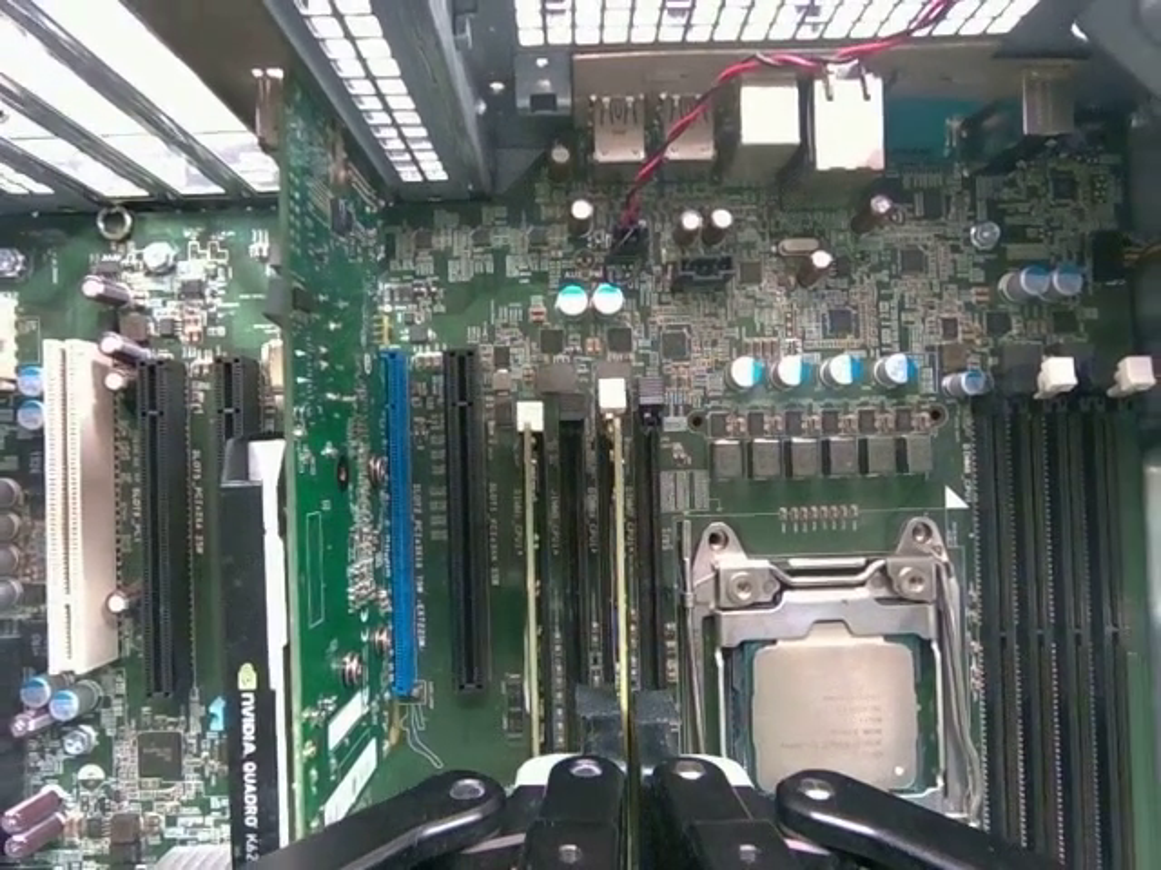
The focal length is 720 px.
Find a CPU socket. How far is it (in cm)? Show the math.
Position in the image: (833, 698)
Edges: (687, 674), (968, 667)
Span in the image = √((968 − 687)² + (674 − 667)²) = 281 px
Actual span ≈ 7.7 cm
Depth = focal length × actual span / span in the image = 720 × 7.7 / 281 = 19.7 cm
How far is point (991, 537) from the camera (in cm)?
19.6
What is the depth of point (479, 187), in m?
0.192
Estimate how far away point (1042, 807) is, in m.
0.193
